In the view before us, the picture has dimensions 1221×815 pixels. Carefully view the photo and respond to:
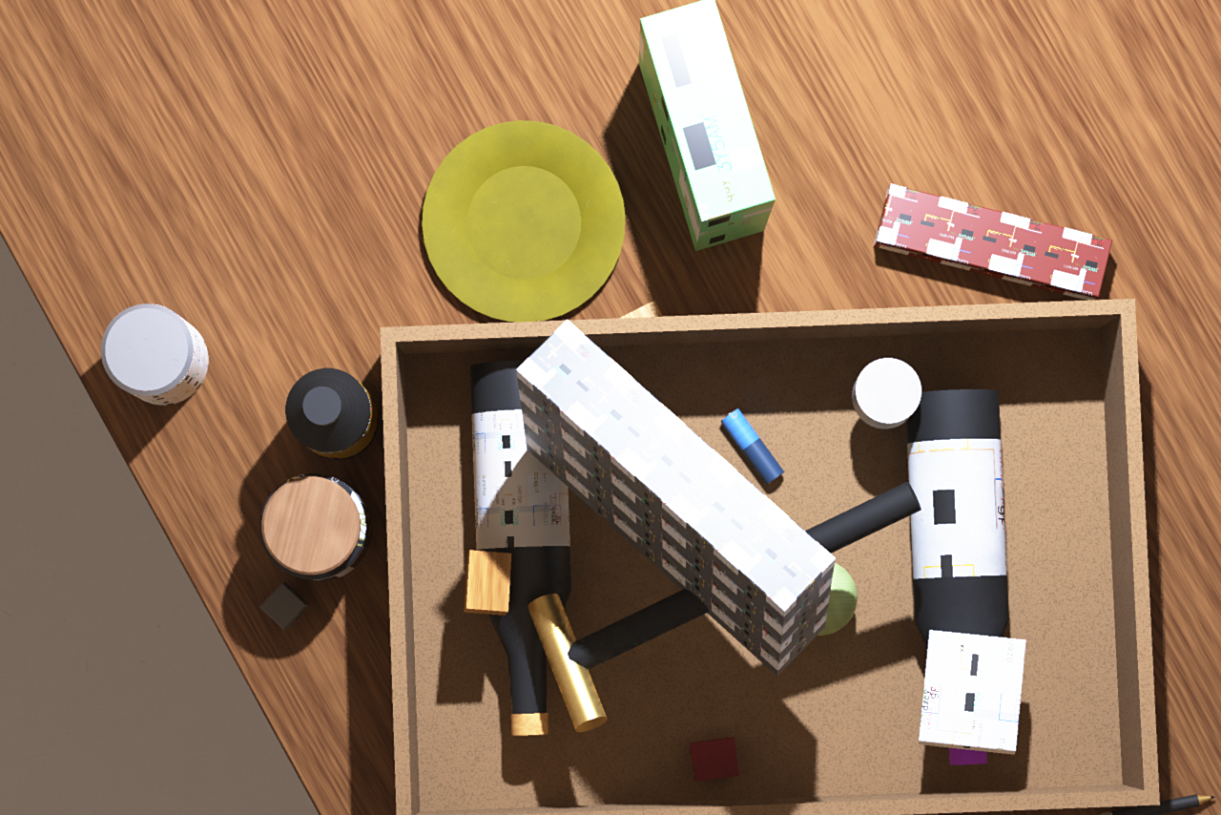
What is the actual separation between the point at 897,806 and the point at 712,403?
375 mm

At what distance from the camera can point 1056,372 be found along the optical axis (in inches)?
112.84

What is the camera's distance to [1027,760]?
9.330 ft

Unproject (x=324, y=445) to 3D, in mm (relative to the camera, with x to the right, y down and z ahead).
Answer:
(-226, 30, 2744)

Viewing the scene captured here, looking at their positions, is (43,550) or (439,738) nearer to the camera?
(439,738)

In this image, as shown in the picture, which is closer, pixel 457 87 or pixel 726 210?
pixel 726 210

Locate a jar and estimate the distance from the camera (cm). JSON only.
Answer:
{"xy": [315, 527], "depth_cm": 276.3}

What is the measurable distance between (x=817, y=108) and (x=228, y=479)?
22.73 inches

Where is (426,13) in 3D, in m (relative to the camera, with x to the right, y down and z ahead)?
(-0.153, -0.328, 2.891)

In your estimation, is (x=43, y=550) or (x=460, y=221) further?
(x=43, y=550)

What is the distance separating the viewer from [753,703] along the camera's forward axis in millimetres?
2847

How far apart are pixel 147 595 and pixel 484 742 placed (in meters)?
0.862

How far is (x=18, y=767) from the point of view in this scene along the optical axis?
11.822 feet

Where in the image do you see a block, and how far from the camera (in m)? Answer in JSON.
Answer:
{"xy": [714, 759], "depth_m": 2.827}

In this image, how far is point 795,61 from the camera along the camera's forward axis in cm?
288.8

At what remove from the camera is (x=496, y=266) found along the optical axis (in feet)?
9.422

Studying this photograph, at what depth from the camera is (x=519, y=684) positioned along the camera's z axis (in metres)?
2.797

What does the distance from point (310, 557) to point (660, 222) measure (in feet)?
1.340

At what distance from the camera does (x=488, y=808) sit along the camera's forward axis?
2842 mm
